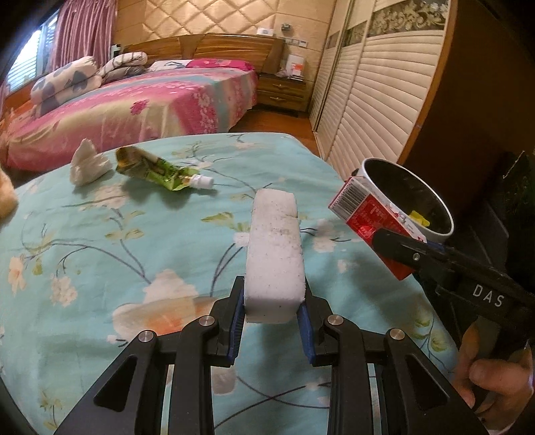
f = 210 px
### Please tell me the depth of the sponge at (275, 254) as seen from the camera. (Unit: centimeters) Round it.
Roughly 11 centimeters

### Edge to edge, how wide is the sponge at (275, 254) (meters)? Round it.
Roughly 0.03 meters

